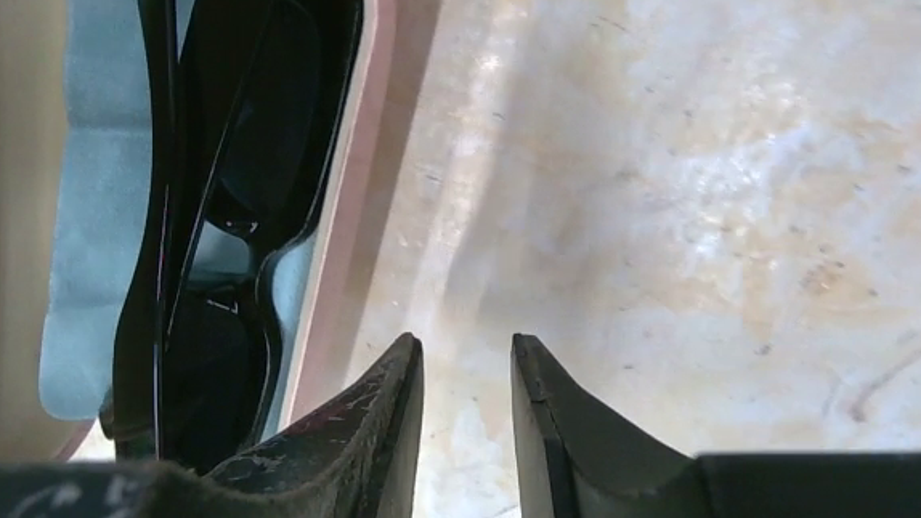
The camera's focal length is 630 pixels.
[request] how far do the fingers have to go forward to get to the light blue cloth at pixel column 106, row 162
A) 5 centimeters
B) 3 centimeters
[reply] B) 3 centimeters
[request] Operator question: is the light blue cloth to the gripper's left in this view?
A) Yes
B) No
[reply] A) Yes
